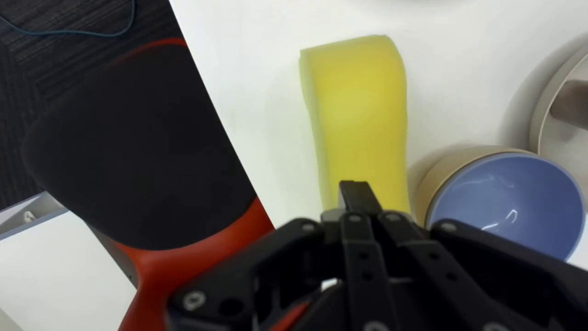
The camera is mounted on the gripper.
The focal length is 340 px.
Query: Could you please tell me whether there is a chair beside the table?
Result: Yes, there is a chair next to the table.
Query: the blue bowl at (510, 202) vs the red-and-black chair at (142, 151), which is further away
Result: red-and-black chair
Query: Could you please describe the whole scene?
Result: A black gripper reaches over a white table towards a soft-looking yellow block. To the right are a round container with a blue inside and part of another pale round item. On the left, a red and black chair stands on a dark floor with a blue cable running across it.
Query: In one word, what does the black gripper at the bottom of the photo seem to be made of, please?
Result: Plastic
